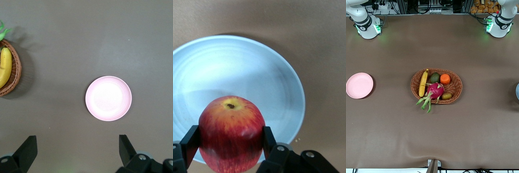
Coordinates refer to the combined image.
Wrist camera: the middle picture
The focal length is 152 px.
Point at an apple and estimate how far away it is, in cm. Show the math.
Position in the image: (232, 132)
Endpoints: (200, 134), (262, 134)
Size in pixels = 262 - 200 = 62 px
True size: about 5.7 cm
Distance = focal length * true size / size in pixels = 152 * 5.7 / 62 = 14.0 cm
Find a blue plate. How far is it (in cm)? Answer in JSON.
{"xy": [185, 83], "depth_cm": 20.5}
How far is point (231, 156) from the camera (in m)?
0.128
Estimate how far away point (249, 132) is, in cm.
13.4
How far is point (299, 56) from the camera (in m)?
0.191
